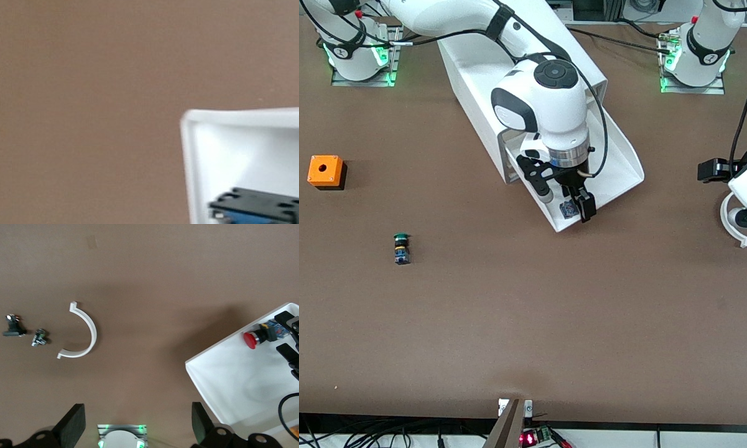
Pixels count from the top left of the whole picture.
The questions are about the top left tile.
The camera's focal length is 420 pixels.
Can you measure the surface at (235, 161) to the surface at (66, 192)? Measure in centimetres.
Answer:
That's roughly 25.8 cm.
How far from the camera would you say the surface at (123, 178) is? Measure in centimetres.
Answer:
Its depth is about 39.0 cm.
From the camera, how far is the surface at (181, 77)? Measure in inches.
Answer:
It's 13.7 in away.
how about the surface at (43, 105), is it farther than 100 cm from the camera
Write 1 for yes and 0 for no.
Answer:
0
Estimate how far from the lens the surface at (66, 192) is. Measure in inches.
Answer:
Around 16.7 in.
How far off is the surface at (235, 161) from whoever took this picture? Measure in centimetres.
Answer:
It's 20.4 cm away.
